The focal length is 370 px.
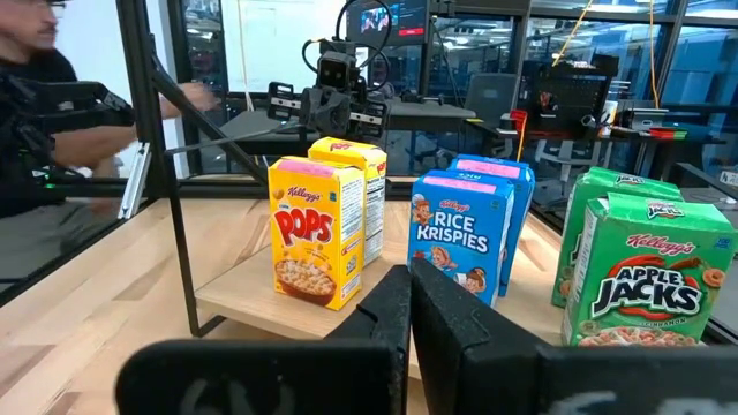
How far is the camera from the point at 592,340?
0.261 meters

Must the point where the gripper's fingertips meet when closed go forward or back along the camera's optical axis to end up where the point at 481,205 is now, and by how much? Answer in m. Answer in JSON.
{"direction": "forward", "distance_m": 0.157}

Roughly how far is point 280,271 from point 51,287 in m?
0.289

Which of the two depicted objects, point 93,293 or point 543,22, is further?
point 543,22

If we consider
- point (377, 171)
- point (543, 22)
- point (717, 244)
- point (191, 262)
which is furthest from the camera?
point (543, 22)

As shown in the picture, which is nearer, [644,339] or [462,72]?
[644,339]

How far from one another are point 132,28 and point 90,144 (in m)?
0.278

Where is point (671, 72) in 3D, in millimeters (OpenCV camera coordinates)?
(2809, -1279, 3485)

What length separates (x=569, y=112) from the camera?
269.6 centimetres

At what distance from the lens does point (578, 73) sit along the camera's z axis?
261.6 cm

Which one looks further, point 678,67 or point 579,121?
point 678,67

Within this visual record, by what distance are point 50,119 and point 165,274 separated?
0.461 m

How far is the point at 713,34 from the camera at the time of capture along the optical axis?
333.0cm

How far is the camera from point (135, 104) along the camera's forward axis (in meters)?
0.663

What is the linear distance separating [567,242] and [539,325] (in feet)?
0.245

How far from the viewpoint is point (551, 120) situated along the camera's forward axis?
8.885 feet

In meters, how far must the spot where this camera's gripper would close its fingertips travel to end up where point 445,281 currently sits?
0.024

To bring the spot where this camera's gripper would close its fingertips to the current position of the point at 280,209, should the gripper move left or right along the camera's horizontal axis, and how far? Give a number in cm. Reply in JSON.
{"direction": "left", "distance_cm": 8.6}

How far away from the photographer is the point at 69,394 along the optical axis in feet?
0.932

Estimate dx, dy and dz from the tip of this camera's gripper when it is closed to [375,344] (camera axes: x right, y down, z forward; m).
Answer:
(-0.010, -0.005, -0.071)

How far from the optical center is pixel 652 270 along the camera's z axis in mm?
234

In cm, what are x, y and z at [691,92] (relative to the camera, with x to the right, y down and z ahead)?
(298.0, -108.2, 347.3)

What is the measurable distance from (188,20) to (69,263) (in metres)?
3.435

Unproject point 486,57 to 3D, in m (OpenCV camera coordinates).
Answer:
(1.031, -1.349, 3.337)

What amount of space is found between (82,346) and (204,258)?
0.184 metres

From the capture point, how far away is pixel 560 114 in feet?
8.845

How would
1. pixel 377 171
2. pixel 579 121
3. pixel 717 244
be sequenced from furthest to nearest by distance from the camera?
1. pixel 579 121
2. pixel 377 171
3. pixel 717 244
